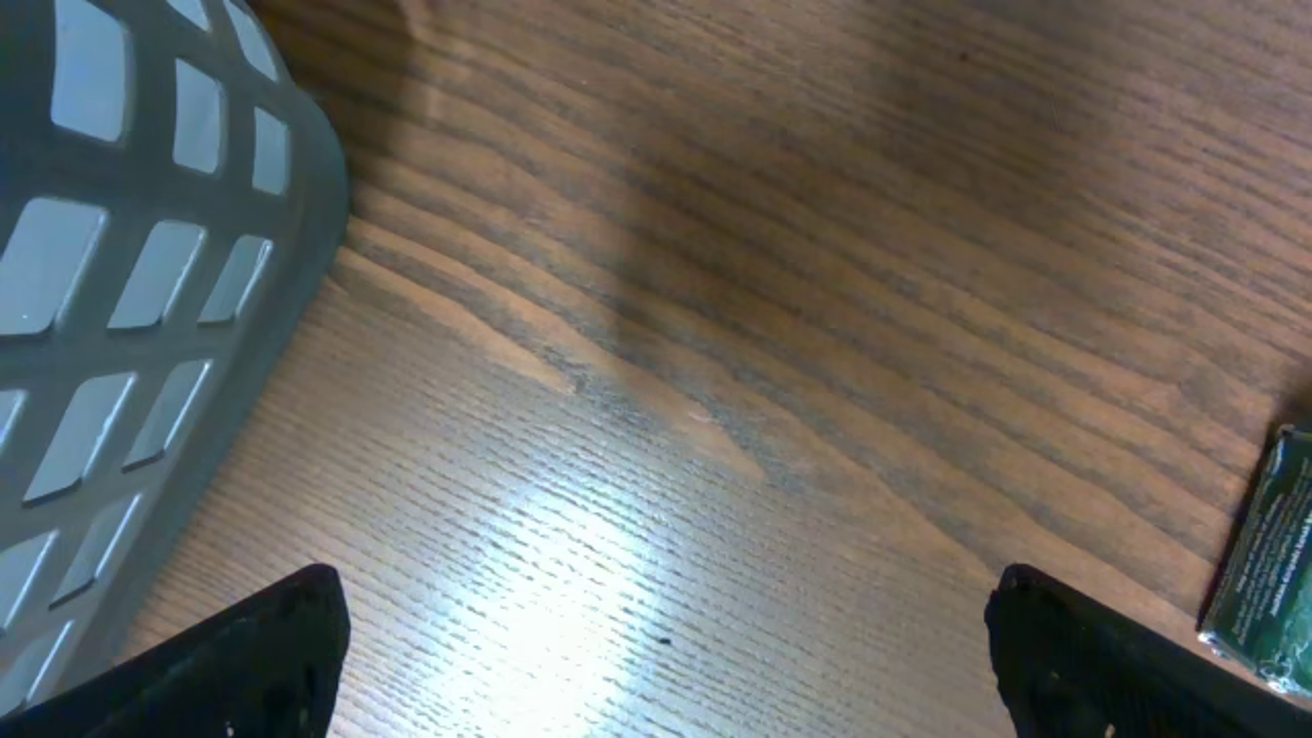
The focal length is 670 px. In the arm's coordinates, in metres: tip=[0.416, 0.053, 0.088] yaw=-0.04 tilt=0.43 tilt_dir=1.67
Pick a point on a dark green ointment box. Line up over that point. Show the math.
Dark green ointment box: pixel (1255, 632)
Spot straight below the gripper: (680, 476)
Error right in the image ≈ 0.151 m
Error up in the image ≈ -0.035 m
Image right, in the arm's axes = (cos(yaw), sin(yaw)) = (cos(-0.04), sin(-0.04)) = (0.999, -0.040)
Image up, in the arm's axes = (-sin(yaw), cos(yaw)) = (0.040, 0.999)
Move = error right × image right + error up × image up = 0.151 × (0.999, -0.040) + (-0.035) × (0.040, 0.999) = (0.149, -0.041) m
Goal = tip + move = (0.416, 0.053) + (0.149, -0.041) = (0.565, 0.012) m
Distance to move = √(0.149² + (-0.041)²) = 0.155 m
Lined up before the move (within 0.02 m)? 0.155 ≥ 0.02, so no
